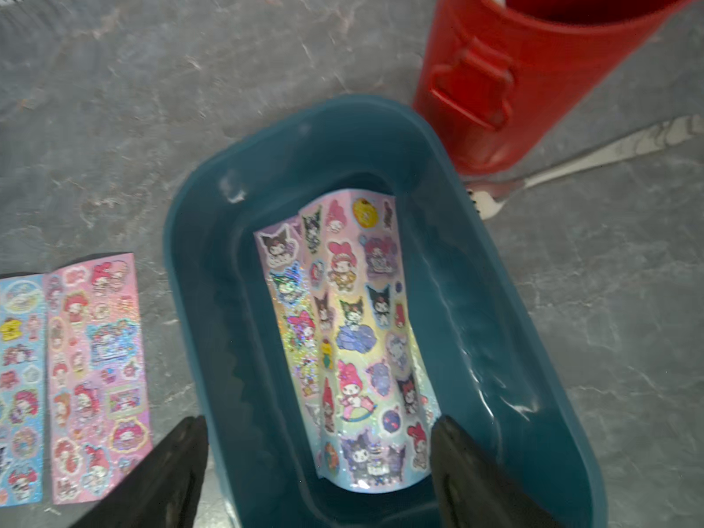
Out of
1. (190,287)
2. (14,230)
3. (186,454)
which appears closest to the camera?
(186,454)

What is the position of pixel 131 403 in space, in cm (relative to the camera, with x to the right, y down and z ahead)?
(-17.1, 10.1, 21.0)

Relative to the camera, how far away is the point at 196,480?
83mm

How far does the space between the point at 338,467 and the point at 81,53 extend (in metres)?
0.408

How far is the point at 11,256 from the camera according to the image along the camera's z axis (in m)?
0.232

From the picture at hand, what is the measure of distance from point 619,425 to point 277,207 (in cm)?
25.8

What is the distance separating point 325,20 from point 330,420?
0.295m

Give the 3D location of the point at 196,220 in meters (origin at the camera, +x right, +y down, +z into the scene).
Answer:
(-0.099, -0.026, 0.176)

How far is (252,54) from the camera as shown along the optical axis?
0.250 metres

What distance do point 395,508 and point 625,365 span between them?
167mm

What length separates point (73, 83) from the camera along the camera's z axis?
0.254m

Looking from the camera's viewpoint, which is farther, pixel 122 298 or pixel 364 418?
pixel 122 298

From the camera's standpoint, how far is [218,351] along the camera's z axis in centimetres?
17.0

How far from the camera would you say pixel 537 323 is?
212 millimetres

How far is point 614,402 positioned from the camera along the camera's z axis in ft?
0.669

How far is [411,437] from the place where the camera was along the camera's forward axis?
0.604 feet

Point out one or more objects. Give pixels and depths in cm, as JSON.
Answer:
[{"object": "red cup", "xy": [498, 91], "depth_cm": 14.1}, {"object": "storage box", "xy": [201, 255], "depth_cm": 18.4}, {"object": "fork", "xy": [594, 161], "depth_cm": 22.3}]

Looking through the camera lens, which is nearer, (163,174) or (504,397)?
(504,397)
